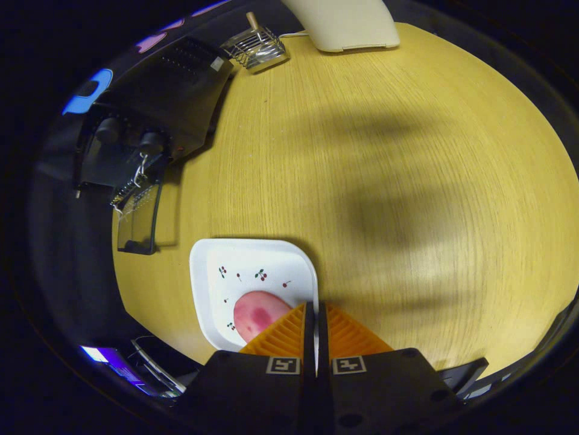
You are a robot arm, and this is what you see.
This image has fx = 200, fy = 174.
Can you estimate how far the glossy square plate seen at (216, 290) is from the spot at (348, 121) (centimetres)?
Answer: 23.9cm
Can you estimate how far the spot at (332, 168) is from the spot at (259, 96) (centimetres)?
Answer: 16.2cm
Can you estimate how far the spot at (450, 175) is from the spot at (281, 336) (centimetres)?
Answer: 17.3cm
Can you estimate how far the spot at (166, 283) is from the spot at (306, 151) (centimetres)?
Answer: 32.0cm
What distance is the spot at (166, 283) from the camera at (centimetres)?
Answer: 27.8cm
